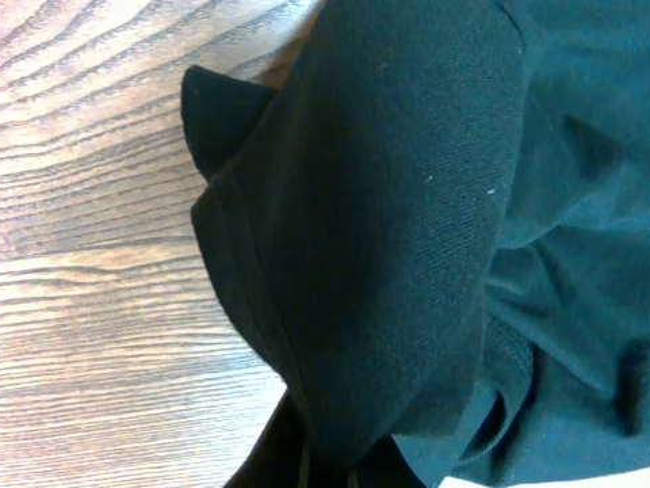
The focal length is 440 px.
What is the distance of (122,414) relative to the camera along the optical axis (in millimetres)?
246

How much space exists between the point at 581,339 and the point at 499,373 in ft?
0.16

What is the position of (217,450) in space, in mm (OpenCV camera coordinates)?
(-63, 121, 258)

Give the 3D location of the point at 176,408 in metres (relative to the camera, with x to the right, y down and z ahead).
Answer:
(-0.083, 0.092, 0.246)

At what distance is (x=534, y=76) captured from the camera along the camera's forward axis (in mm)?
192

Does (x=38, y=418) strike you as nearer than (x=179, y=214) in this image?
No

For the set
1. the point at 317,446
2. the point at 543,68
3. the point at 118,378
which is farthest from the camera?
the point at 118,378

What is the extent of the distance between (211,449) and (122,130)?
18.3 centimetres

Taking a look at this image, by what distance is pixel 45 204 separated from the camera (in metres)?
0.20

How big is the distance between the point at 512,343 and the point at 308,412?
0.625ft

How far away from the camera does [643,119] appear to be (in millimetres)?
201

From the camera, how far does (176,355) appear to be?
234 mm

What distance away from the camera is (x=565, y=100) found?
0.20 meters

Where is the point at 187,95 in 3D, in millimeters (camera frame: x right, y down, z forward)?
(-59, -63, 189)

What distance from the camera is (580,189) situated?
0.673ft

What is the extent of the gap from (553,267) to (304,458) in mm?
203

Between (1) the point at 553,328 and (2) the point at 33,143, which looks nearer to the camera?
(2) the point at 33,143

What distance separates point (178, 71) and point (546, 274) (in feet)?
0.67

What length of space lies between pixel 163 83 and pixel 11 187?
86 millimetres

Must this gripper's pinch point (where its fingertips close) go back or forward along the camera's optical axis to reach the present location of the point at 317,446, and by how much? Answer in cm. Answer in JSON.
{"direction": "back", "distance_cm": 2.4}

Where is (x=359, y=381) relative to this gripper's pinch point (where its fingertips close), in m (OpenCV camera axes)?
(0.006, -0.008, -0.012)

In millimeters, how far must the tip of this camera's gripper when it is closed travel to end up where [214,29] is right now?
156

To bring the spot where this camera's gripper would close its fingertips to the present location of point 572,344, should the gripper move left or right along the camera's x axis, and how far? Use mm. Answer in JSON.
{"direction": "right", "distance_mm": 131}

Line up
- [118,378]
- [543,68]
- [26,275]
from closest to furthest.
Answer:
[543,68], [26,275], [118,378]

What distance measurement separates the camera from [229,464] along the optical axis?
0.859 ft

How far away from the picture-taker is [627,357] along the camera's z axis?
0.769 feet

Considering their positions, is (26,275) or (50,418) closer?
(26,275)
